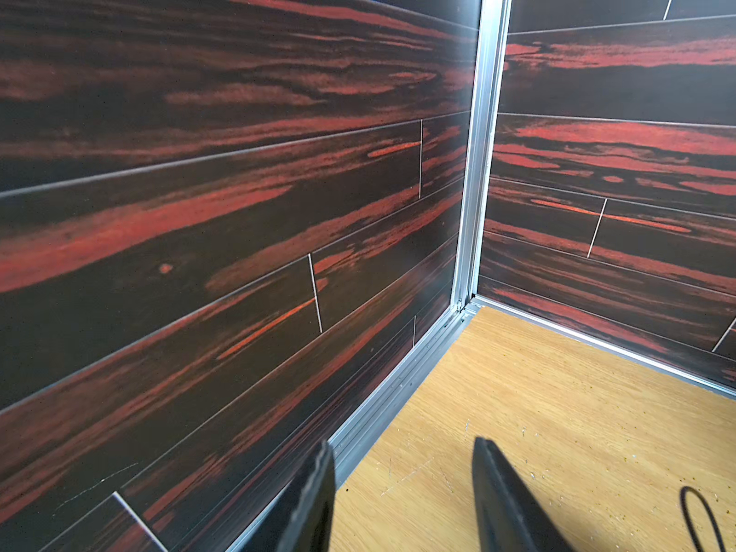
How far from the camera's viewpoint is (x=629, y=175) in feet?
1.47

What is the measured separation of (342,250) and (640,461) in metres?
0.48

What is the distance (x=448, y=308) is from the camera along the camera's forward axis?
2.362 feet

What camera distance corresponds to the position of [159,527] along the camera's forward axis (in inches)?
12.30

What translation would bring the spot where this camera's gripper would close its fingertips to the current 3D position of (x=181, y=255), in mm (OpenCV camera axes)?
(-153, -66, 162)

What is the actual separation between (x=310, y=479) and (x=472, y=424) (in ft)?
1.42

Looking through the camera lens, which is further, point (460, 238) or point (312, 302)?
point (460, 238)

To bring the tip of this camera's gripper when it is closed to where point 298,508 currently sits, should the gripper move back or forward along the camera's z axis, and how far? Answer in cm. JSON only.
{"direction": "back", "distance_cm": 1.7}

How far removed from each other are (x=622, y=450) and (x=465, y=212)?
17.59 inches

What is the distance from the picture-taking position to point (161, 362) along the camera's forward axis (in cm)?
27.0

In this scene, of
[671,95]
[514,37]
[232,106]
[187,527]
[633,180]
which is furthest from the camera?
[514,37]

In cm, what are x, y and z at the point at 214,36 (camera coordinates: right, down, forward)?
(-10.6, -15.7, 23.0)

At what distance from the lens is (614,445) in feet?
1.33

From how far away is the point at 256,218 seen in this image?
0.29 meters

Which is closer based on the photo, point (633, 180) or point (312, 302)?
point (312, 302)

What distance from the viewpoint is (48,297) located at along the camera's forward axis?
0.684ft

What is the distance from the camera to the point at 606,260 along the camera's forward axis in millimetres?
518

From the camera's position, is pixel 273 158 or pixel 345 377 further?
pixel 345 377

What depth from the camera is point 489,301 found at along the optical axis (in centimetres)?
70.0

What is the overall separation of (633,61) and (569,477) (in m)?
0.54

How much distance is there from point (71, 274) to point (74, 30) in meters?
0.13

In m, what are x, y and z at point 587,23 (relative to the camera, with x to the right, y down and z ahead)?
(0.317, -0.342, 0.420)

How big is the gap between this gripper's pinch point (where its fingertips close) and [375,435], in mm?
395

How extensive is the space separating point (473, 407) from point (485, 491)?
0.44 m

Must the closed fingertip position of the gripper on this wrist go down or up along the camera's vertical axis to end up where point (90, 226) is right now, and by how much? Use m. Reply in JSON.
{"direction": "up", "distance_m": 0.081}

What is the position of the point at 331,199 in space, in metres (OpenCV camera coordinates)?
(-0.039, -0.080, 0.353)

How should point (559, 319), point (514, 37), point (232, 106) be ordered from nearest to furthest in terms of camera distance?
point (232, 106), point (514, 37), point (559, 319)
